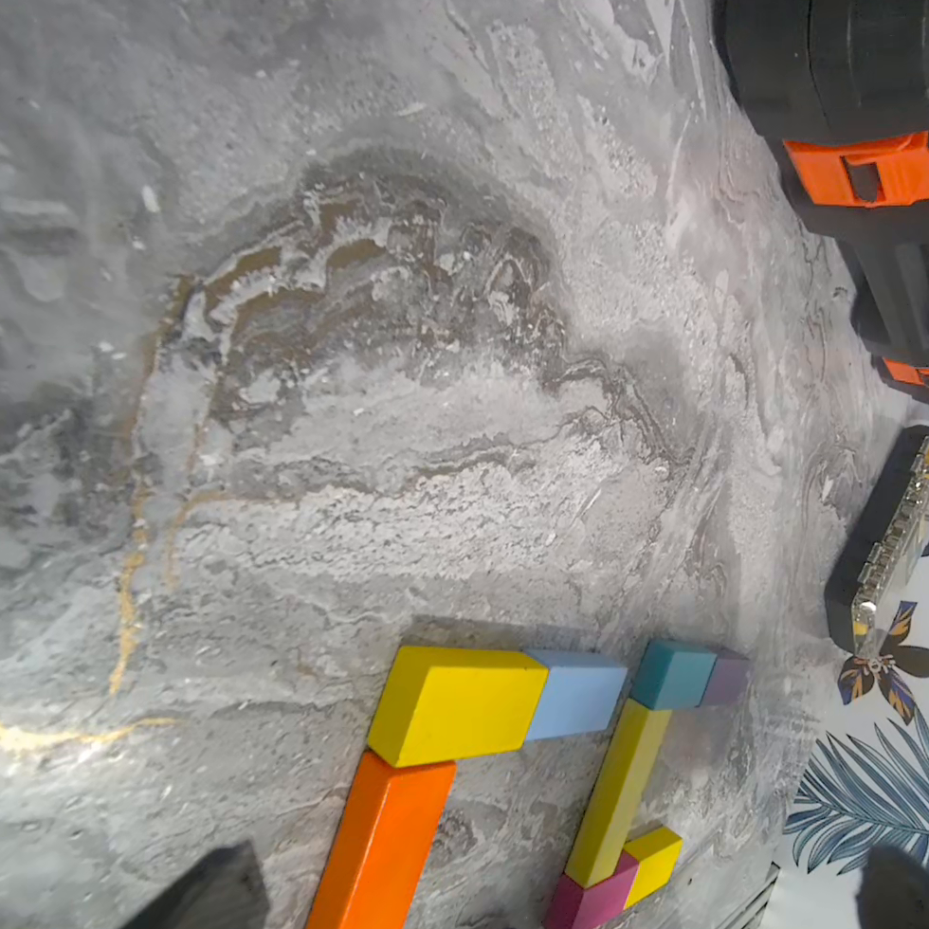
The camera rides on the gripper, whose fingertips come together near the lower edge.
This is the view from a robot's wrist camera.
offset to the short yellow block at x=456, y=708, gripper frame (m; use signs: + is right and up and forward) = [-0.031, -0.046, 0.088]
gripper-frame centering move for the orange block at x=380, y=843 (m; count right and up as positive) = [-0.053, -0.074]
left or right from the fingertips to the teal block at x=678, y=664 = right
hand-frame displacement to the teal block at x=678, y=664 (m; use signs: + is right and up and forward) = [0.059, -0.112, 0.192]
